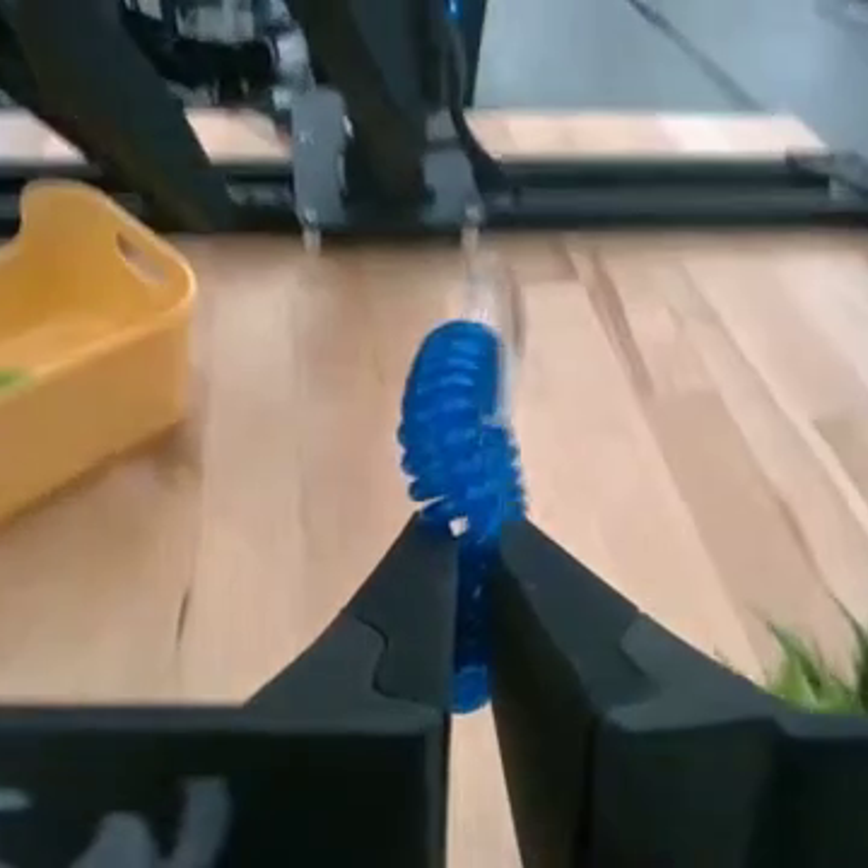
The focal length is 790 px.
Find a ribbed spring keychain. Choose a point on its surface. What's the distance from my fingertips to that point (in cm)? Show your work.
Where the fingertips would meet: pixel (461, 568), depth ≈ 10.9 cm
Ribbed spring keychain: pixel (456, 459), depth ≈ 10.2 cm
Ahead = object depth - fingertip depth = 10.2 - 10.9 = -0.7 cm
Right of the fingertips ≈ -0.1 cm
Down from the fingertips ≈ -1.5 cm
Total distance = sqrt(ahead^2 + right^2 + down^2) = sqrt((-0.7)^2 + (-0.1)^2 + (-1.5)^2) = 1.7 cm
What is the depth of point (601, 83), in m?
2.517
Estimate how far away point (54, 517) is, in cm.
36.2
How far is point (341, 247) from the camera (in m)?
0.533
